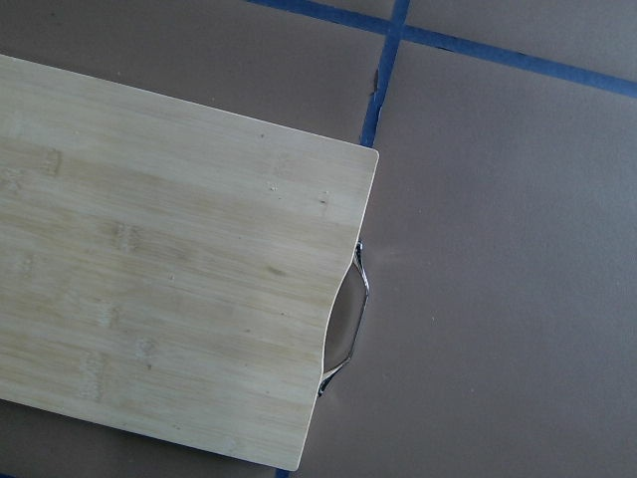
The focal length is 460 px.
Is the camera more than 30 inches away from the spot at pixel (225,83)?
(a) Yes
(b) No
(b)
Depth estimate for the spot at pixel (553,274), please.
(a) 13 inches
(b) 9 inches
(a)
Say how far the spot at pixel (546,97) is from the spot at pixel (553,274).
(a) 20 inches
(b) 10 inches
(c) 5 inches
(c)
